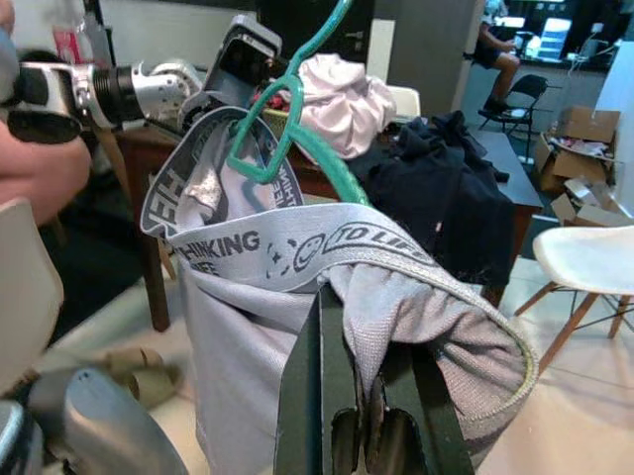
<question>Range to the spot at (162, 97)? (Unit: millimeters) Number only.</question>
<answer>403</answer>
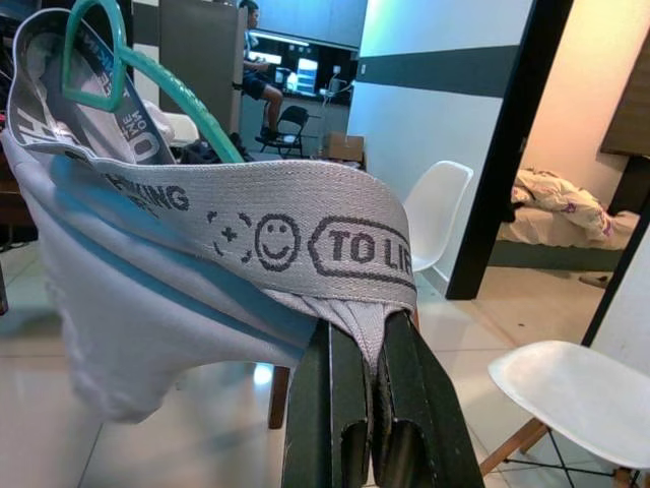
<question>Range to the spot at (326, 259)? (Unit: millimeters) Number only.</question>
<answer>92</answer>
